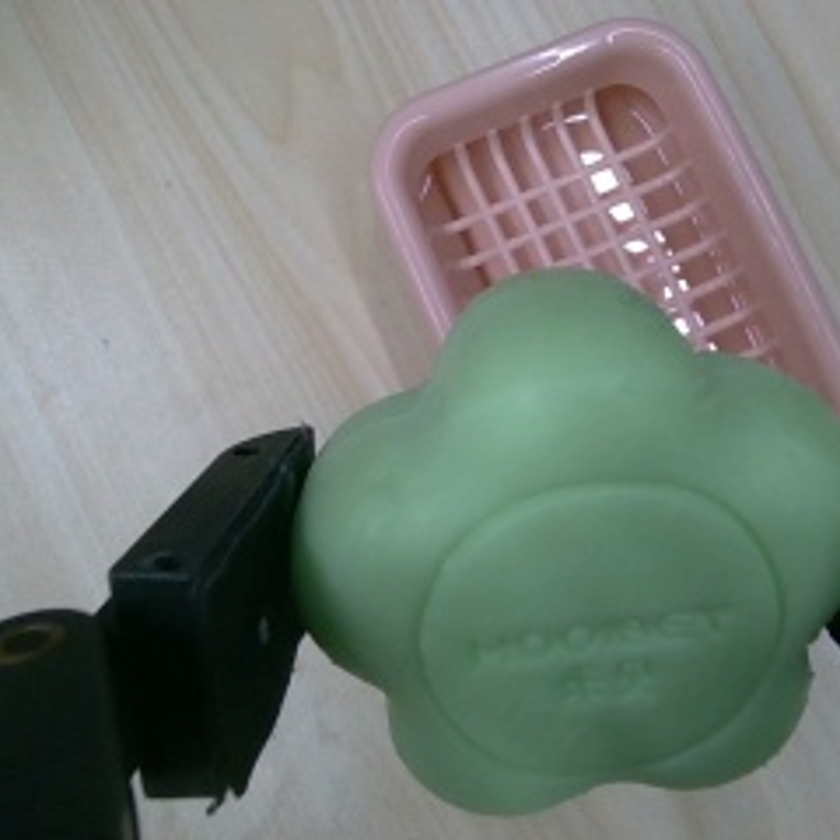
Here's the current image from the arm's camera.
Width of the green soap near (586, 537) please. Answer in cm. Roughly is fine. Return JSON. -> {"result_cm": 6}
